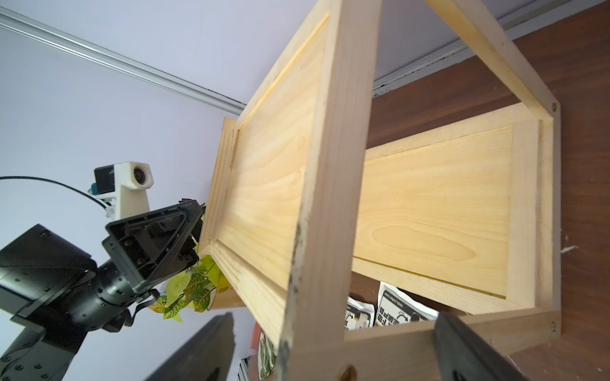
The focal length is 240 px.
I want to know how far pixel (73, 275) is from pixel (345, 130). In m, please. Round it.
around 0.36 m
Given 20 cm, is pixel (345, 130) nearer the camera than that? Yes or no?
yes
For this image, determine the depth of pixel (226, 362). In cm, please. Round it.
around 10 cm
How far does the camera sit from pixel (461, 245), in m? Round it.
around 0.23 m
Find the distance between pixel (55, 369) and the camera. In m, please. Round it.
around 0.27 m
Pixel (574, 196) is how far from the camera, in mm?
around 170 mm
